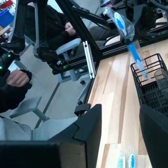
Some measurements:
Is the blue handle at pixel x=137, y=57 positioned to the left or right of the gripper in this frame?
From what I can see, right.
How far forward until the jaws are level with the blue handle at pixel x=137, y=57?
It's 0.223m.
